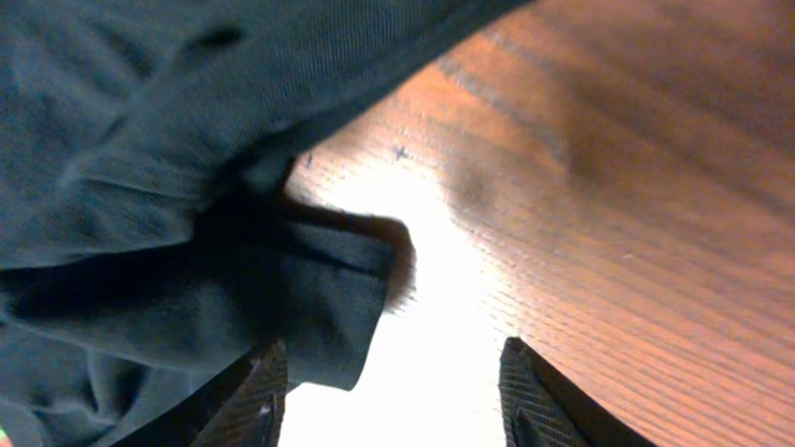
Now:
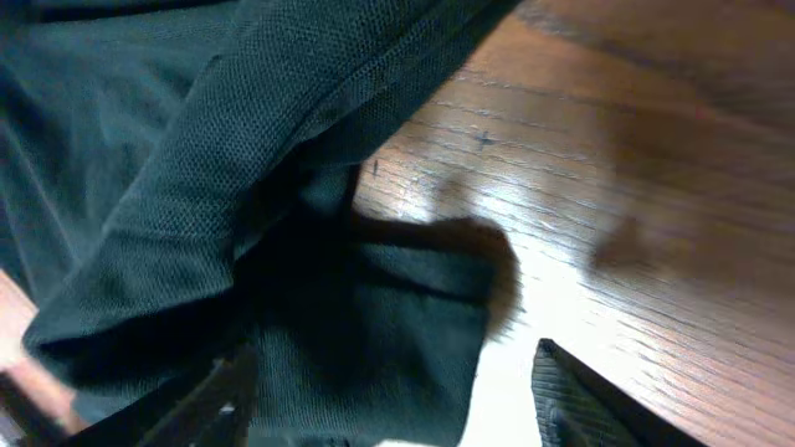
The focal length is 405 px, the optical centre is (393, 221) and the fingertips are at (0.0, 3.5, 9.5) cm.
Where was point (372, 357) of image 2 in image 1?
[292, 314]
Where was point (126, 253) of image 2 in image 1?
[101, 200]
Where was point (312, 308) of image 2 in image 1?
[243, 271]
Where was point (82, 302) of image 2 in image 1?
[49, 237]
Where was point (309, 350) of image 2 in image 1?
[239, 303]
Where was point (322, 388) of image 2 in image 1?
[246, 334]
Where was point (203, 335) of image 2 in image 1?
[148, 283]
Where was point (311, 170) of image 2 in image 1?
[258, 156]
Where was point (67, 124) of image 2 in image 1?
out of view
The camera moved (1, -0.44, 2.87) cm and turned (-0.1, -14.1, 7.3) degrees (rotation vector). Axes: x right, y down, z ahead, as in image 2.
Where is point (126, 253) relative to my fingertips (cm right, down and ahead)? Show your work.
Match in image 1: (101, 200)
Lens distortion: small
Without the rotation = (101, 200) rotated by (0.1, 14.1, -7.3) degrees = (231, 229)
Disparity in x = 231 - 126 = 105 px
Pixels from centre = 231 - 393 = -162 px
Depth = (focal length · move right - pixels from centre · move ahead) / disparity = (405 · 1 - (-162) · 2.87) / 105 = (405 - (-464.94)) / 105 = 869.94 / 105 = 8.3 cm
Right of the camera = (x - centre x) · depth / focal length = (126 - 393) · 8.3 / 405 = -5.5 cm
Down from the camera = (y - centre y) · depth / focal length = (253 - 221) · 8.3 / 405 = 0.7 cm
Offset = (right, down, depth) - fingertips = (-5.5, 0.7, 8.3) - (0.0, 3.5, 9.5) = (-5.5, -2.8, -1.2) cm
Is that point where the fingertips would close? no
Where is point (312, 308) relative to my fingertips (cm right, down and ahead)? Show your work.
Match in image 1: (243, 271)
Lens distortion: small
Without the rotation = (243, 271) rotated by (0.1, 14.1, -7.3) degrees = (356, 279)
Disparity in x = 356 - 312 = 44 px
Pixels from centre = 356 - 393 = -37 px
Depth = (focal length · move right - pixels from centre · move ahead) / disparity = (405 · 1 - (-37) · 2.87) / 44 = (405 - (-106.19)) / 44 = 511.19 / 44 = 11.6 cm
Right of the camera = (x - centre x) · depth / focal length = (312 - 393) · 11.6 / 405 = -2.3 cm
Down from the camera = (y - centre y) · depth / focal length = (308 - 221) · 11.6 / 405 = 2.5 cm
Offset = (right, down, depth) - fingertips = (-2.3, 2.5, 11.6) - (0.0, 3.5, 9.5) = (-2.3, -1.0, 2.1) cm
Is that point where the fingertips would close? no
